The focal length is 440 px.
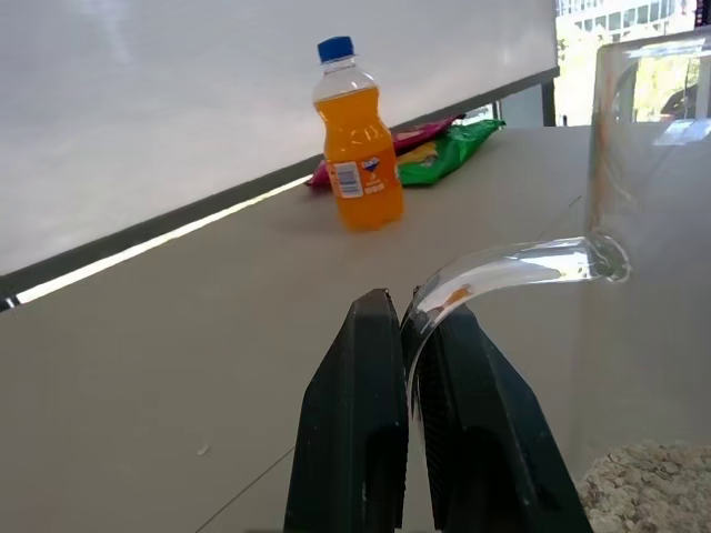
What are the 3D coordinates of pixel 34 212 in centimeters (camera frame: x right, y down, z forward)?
(-40.4, -7.1, 54.4)

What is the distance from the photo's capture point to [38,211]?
1.790 feet

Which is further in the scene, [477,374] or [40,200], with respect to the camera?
[40,200]

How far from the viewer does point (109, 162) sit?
1.915 ft

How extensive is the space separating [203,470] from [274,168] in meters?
0.613

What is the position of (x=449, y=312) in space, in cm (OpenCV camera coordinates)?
(1.7, 0.8, 7.9)

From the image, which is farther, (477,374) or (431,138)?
(431,138)

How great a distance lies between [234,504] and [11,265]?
54.6 cm

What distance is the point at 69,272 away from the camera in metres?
0.576

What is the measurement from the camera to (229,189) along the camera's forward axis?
0.689 meters

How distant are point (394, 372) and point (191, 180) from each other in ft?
2.156

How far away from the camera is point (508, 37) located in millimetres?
1054

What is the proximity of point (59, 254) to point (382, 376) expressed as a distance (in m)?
0.636

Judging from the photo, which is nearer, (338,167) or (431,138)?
(338,167)

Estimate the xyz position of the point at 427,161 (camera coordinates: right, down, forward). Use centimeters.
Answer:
(7.8, -11.9, 48.2)

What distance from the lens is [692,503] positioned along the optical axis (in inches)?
4.65

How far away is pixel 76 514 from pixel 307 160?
658mm

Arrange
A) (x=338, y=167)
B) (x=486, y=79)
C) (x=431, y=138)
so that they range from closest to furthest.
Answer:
(x=338, y=167)
(x=431, y=138)
(x=486, y=79)

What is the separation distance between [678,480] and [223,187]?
66.6 centimetres

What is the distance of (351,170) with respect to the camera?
1.231 ft

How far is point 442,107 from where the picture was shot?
95.6 cm

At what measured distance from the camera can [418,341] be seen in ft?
0.256

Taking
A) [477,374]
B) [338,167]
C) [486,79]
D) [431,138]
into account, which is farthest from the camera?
[486,79]
